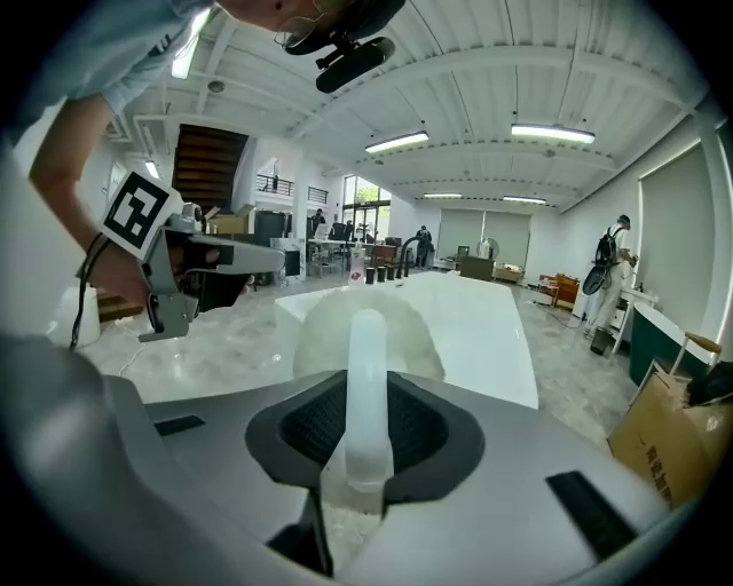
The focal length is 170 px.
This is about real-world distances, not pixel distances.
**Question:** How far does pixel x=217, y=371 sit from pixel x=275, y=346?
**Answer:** Around 0.45m.

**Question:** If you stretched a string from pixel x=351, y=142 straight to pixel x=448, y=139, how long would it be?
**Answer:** Around 1.95m.

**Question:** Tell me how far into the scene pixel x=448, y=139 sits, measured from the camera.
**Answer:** Around 2.46m.

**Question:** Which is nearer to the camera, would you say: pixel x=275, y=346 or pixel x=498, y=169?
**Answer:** Pixel x=275, y=346.

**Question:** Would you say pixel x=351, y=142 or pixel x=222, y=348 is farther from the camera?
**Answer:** Pixel x=351, y=142.

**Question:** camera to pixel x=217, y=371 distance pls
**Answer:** Around 0.82m.

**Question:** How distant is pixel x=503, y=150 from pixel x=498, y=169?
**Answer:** Around 1.19m.

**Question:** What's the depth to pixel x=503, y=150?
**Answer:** Around 2.10m.

